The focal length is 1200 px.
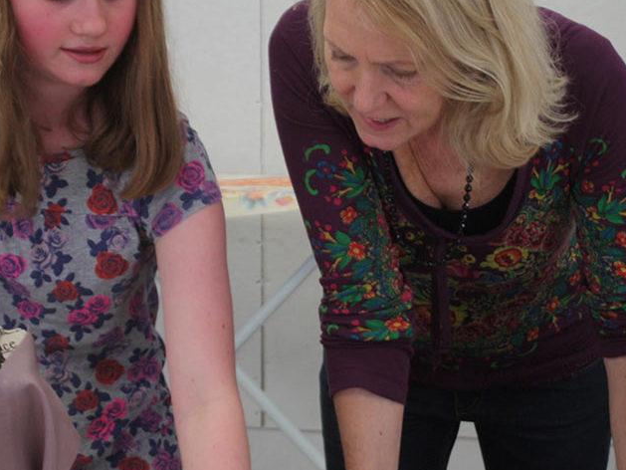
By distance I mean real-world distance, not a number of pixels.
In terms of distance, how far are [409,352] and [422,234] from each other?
0.40 ft

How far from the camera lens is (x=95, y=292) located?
106cm

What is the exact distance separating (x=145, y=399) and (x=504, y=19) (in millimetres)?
481

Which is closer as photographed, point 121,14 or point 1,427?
point 1,427

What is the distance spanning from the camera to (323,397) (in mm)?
1360

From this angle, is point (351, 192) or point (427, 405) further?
point (427, 405)

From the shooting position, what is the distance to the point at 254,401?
8.84 feet

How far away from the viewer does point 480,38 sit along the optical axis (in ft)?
3.35

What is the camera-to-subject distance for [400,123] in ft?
3.49

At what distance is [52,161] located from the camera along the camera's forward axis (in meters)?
1.09

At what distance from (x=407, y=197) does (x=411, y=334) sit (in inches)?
5.3

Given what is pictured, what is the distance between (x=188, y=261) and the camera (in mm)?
1051

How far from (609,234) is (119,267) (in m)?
0.46

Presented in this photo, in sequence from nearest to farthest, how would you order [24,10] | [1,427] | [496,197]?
[1,427] → [24,10] → [496,197]

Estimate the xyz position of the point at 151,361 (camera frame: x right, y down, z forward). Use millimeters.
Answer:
(-153, 121, 1146)

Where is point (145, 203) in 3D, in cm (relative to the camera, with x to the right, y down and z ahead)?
(-15, -3, 107)

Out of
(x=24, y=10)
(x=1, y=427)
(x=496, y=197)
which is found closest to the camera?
(x=1, y=427)

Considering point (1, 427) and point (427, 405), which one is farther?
point (427, 405)

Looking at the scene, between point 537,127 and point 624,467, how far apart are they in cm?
35

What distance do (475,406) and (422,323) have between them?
134mm

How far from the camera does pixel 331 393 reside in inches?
46.1

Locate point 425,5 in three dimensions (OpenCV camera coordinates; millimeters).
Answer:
(92, -188, 980)

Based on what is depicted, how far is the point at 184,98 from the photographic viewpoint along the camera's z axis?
2695 millimetres
